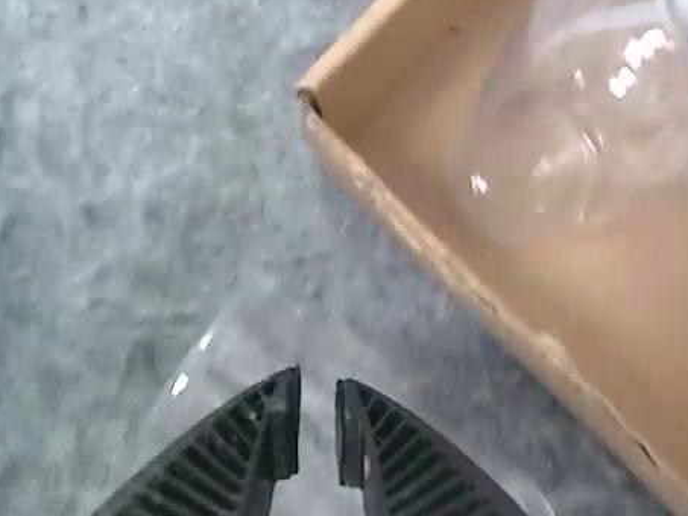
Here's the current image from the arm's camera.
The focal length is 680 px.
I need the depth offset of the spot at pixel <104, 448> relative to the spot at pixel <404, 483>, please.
The spot at pixel <104, 448> sits 7.7 cm further back.
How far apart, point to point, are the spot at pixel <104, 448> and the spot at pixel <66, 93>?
Roughly 9.6 cm.
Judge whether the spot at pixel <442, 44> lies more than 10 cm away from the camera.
yes
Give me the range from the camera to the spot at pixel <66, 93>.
Its depth is about 19.3 cm.
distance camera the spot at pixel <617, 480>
17.7 cm from the camera.
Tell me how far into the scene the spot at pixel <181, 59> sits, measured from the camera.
It's 19.3 cm away.
